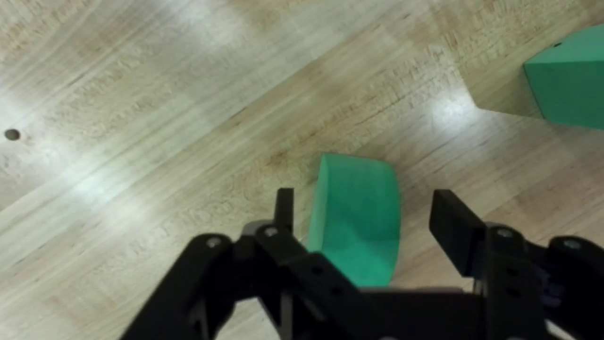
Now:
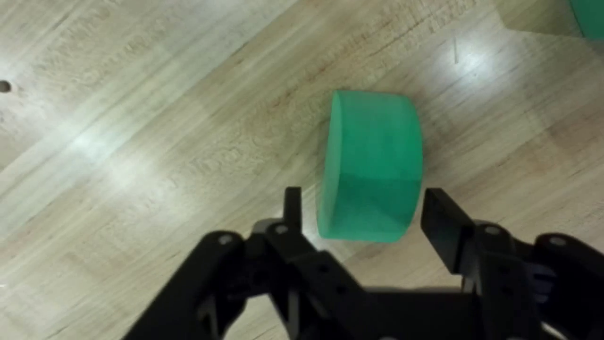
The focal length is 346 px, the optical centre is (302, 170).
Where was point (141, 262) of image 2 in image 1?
[125, 308]
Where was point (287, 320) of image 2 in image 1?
on the gripper
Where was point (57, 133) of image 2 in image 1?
[58, 180]
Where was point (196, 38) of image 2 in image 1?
[199, 101]
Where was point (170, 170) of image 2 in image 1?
[163, 219]
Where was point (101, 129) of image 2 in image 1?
[101, 177]
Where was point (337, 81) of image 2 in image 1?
[325, 145]
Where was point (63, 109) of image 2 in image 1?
[68, 158]
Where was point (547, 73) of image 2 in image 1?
[513, 148]
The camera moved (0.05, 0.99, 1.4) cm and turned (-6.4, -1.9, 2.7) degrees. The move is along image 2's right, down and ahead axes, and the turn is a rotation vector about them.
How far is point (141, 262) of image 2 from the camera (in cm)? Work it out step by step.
Match in image 1: (125, 308)
Lens distortion: small
With the camera's turn undone = (125, 308) rotated by (6.4, 1.9, -2.7) degrees = (151, 271)
Shift in x = 151 − 141 = 10 px
Pixels from centre = 151 − 302 = -151 px
Depth = (focal length × move right − pixels from centre × move ahead) / shift = (346 × 0.05 − (-151) × 1.4) / 10 = (17.3 − (-211.4)) / 10 = 228.7 / 10 = 22.9 cm
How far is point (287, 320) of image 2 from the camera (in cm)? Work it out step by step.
Match in image 1: it moves with the camera, so can't triangulate
Estimated depth ≈ 10.9 cm
